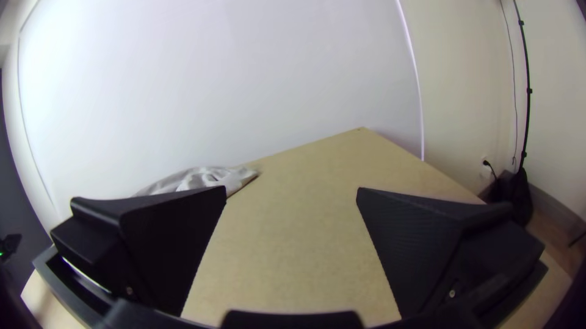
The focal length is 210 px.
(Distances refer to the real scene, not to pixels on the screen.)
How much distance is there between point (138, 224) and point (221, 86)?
530 mm

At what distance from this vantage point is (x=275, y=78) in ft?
1.786

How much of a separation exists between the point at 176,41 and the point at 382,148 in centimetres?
59.1

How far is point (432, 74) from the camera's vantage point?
598mm

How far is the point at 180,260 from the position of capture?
60 millimetres

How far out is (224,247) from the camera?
0.883ft

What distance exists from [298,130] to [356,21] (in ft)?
1.232

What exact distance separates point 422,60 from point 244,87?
0.589 m

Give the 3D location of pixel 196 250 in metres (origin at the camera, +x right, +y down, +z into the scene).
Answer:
(-0.039, 0.045, 0.070)

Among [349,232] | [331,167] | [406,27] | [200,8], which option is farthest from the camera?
[406,27]

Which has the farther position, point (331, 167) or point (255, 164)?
point (255, 164)

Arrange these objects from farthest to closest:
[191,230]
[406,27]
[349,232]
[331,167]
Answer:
[406,27] > [331,167] > [349,232] > [191,230]

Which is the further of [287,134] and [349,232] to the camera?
[287,134]

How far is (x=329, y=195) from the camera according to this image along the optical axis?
32.5 centimetres

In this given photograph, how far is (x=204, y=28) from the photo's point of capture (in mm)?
477

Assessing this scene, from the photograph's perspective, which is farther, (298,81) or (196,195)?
(298,81)

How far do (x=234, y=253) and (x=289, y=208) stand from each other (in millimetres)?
114

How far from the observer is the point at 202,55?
49.7 cm

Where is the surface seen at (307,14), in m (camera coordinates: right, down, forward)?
(0.043, -0.347, 0.510)

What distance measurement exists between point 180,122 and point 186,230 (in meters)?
0.549

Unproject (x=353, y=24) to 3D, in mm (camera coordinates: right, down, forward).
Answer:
(182, -339, 535)

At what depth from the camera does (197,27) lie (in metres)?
0.472

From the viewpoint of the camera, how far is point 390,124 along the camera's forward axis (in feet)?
2.092
